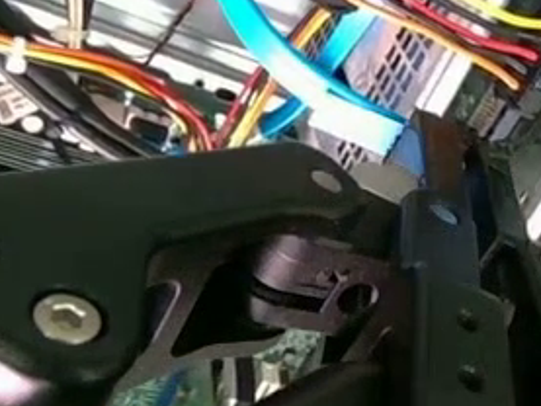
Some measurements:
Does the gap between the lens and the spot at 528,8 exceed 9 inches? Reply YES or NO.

NO

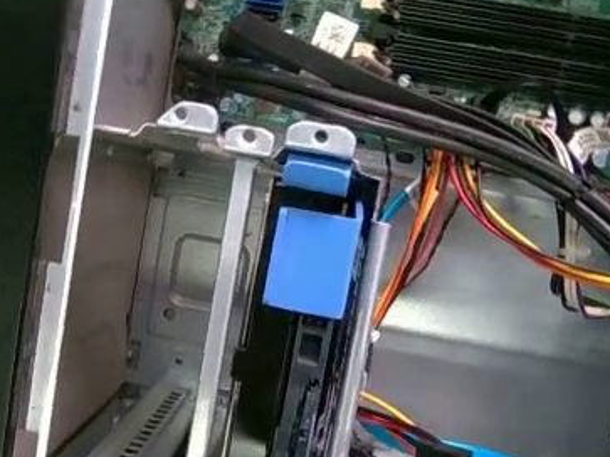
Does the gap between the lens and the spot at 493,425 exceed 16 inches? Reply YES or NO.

NO

